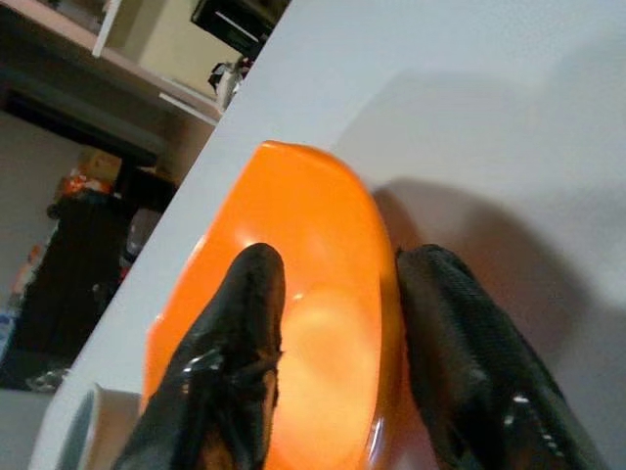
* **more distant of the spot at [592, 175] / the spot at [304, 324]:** the spot at [304, 324]
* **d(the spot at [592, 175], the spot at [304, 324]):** 0.140 meters
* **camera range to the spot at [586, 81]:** 0.128 meters
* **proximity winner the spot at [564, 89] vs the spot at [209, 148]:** the spot at [564, 89]
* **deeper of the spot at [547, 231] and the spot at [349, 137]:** the spot at [349, 137]
